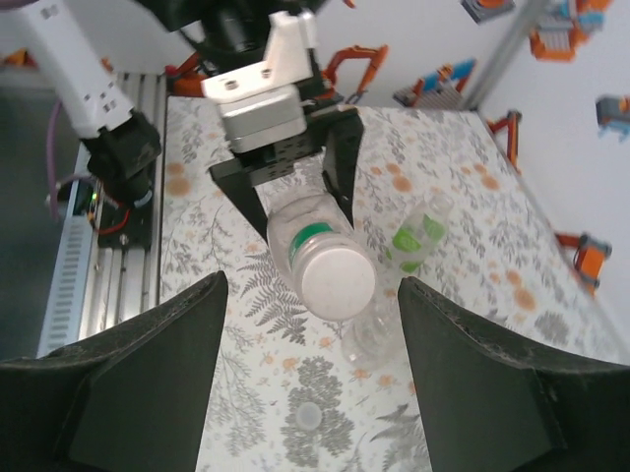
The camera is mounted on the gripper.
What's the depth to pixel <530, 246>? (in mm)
Looks like 720 mm.
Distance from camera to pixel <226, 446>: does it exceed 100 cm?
Nope.
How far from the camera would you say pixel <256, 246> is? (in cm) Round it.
Looks like 60 cm.
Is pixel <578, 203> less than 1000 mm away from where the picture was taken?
Yep.
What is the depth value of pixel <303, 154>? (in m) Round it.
0.30 m, roughly.
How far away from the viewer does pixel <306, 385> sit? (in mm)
Its depth is about 497 mm.
